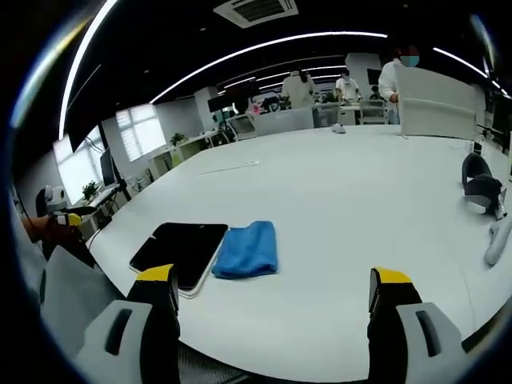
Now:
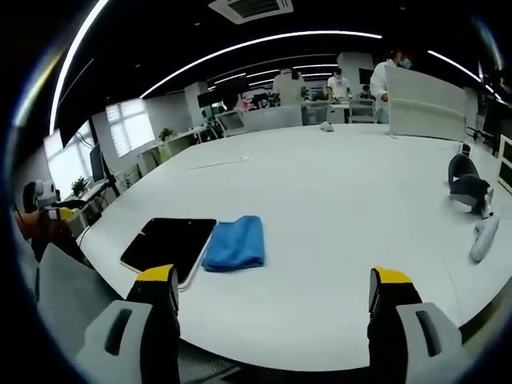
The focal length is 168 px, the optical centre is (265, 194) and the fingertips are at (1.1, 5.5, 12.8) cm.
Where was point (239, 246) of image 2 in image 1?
[251, 253]
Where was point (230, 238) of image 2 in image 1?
[242, 245]
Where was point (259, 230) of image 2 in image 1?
[272, 236]
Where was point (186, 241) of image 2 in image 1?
[197, 246]
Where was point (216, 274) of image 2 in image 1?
[227, 281]
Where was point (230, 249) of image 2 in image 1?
[241, 256]
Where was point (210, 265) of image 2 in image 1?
[221, 272]
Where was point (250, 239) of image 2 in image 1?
[262, 245]
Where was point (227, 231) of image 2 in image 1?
[239, 237]
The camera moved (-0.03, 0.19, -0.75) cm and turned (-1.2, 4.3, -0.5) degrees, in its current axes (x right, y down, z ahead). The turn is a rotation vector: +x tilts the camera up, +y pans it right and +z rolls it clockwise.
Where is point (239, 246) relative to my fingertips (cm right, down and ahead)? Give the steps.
Same point in image 1: (251, 253)
Lens distortion: small
With the camera's turn undone = (251, 253) rotated by (1.2, -4.3, 0.5) degrees = (238, 249)
Shift in y = 249 − 246 = 3 px, too small to triangulate
Depth by eye ≈ 24.5 cm
Right of the camera ≈ -4.0 cm
Down from the camera ≈ 8.0 cm
Offset = (right, down, depth) − fingertips = (-4.0, 8.0, 24.5) − (1.1, 5.5, 12.8) = (-5.1, 2.5, 11.7) cm
Between the fingers? no
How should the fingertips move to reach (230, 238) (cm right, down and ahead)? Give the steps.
Same point in image 1: (242, 245)
Lens distortion: small
With the camera's turn undone = (242, 245) rotated by (1.2, -4.3, 0.5) degrees = (229, 242)
Shift in y = 242 − 238 = 4 px, too small to triangulate
Depth by eye ≈ 26.3 cm
Right of the camera ≈ -5.7 cm
Down from the camera ≈ 7.2 cm
Offset = (right, down, depth) − fingertips = (-5.7, 7.2, 26.3) − (1.1, 5.5, 12.8) = (-6.8, 1.7, 13.5) cm
Between the fingers? no
